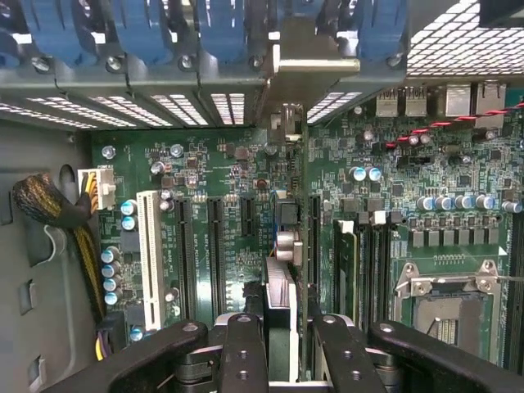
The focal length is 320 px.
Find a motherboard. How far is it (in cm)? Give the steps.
Position in the image: (410, 220)
Endpoints: (99, 225), (511, 238)
Size in the image = √((511 - 99)² + (238 - 225)²) = 412 px
Real size ≈ 27.6 cm
Distance = focal length × real size / size in the image = 320 × 27.6 / 412 = 21.4 cm
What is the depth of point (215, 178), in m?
0.205
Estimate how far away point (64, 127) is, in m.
0.167
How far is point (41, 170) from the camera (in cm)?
16.0
